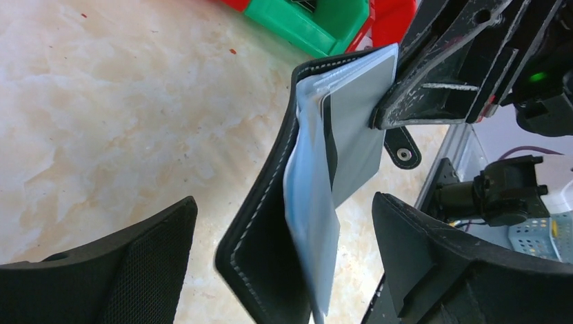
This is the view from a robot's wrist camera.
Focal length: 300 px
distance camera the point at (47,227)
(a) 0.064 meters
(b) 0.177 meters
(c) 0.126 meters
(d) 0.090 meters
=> b
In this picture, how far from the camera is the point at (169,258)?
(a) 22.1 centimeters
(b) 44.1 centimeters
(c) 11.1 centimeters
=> c
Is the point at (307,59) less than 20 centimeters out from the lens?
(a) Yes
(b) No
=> b
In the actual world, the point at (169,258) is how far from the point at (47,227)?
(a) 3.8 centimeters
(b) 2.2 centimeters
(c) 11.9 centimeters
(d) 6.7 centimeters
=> c
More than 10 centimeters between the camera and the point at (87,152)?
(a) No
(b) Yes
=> b
